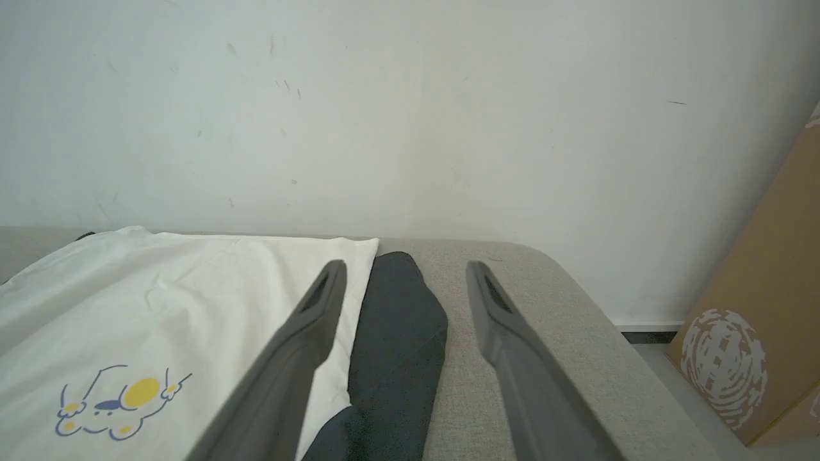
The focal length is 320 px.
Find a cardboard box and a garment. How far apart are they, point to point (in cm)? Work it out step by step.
Cardboard box: at (744, 347), depth ≈ 57.9 cm
Garment: at (377, 431), depth ≈ 21.5 cm
Offset in the image plane ≈ 68.4 cm
Depth offset = 57.9 − 21.5 = 36.4 cm
Total distance = √(offset in the image plane² + depth offset²) = √(68.4² + 36.4²) = 77.5 cm
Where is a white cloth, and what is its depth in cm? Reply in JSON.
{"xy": [143, 314], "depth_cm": 29.7}
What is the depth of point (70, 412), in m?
0.210
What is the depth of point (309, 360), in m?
0.081
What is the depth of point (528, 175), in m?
0.596
